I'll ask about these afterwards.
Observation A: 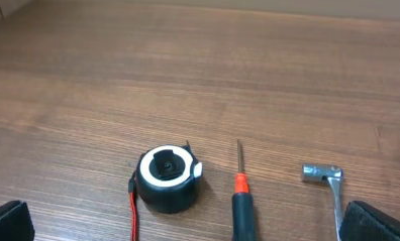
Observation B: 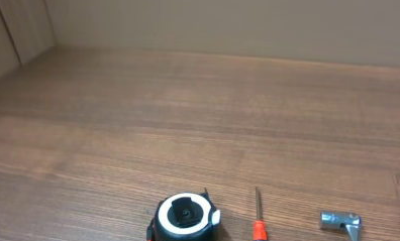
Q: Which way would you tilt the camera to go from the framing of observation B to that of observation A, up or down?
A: down
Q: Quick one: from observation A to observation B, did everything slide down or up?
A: down
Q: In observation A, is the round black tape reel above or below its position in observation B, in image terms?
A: above
